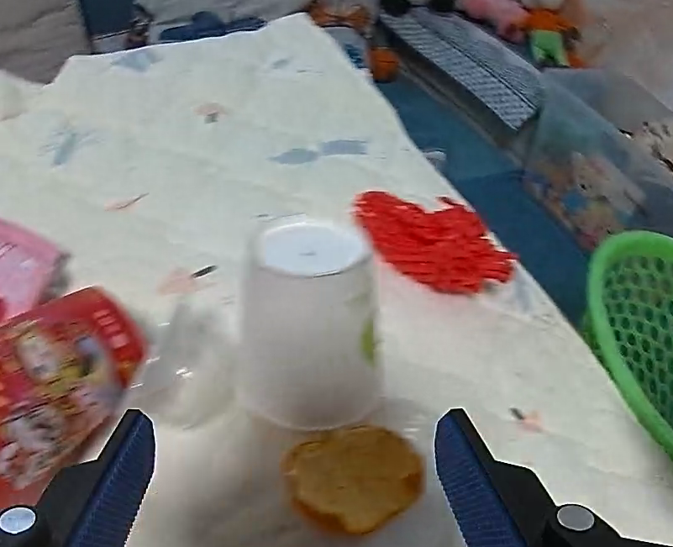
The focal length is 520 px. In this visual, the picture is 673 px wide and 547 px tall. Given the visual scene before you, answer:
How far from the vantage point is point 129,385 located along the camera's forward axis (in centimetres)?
22.2

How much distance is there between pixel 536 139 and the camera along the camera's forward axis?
0.94m

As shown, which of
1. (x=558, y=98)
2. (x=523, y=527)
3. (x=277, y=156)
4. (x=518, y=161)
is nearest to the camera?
(x=523, y=527)

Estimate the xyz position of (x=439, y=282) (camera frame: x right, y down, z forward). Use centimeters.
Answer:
(6.5, 0.6, 32.2)

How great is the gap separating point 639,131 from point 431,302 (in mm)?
752

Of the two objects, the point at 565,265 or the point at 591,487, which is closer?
the point at 591,487

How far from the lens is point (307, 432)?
0.26 m

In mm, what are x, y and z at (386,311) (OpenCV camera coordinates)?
(31, 23, 319)

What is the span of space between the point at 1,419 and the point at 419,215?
0.26 m

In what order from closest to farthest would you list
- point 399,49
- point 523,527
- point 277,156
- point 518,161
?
1. point 523,527
2. point 277,156
3. point 518,161
4. point 399,49

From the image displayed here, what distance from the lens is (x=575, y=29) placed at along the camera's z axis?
1035mm

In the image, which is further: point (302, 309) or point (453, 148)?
point (453, 148)

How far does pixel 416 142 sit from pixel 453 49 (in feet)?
0.98

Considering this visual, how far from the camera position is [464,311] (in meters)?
0.33

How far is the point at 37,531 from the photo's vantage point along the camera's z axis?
0.213 ft

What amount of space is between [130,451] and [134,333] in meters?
0.13

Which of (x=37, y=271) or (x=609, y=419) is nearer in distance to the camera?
(x=37, y=271)

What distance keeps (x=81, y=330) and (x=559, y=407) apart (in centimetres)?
27.0

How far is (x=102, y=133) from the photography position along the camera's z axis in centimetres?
39.8

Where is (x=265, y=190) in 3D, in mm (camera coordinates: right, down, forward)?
(-53, -62, 380)

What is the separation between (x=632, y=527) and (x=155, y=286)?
0.33 meters

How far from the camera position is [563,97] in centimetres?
82.5

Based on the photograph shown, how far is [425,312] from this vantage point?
0.33 metres
